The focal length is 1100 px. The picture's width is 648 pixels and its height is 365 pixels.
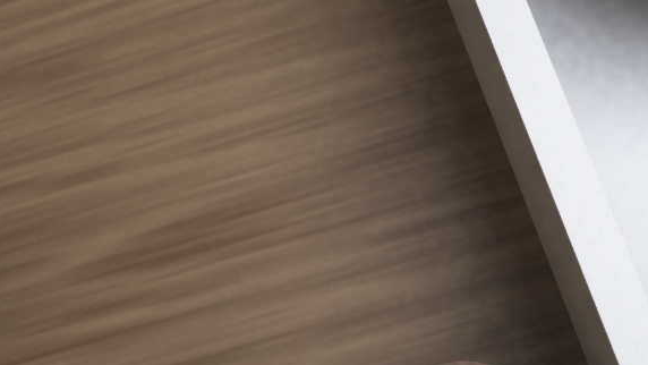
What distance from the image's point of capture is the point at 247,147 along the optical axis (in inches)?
17.41

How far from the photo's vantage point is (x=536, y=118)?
303mm

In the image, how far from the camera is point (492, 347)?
0.411 m

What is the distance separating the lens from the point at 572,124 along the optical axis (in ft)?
0.986

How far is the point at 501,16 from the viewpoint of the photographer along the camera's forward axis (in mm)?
310

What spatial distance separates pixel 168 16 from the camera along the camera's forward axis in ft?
1.505

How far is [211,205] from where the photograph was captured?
44.0 centimetres

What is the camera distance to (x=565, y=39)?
424mm

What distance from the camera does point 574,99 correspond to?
419 mm
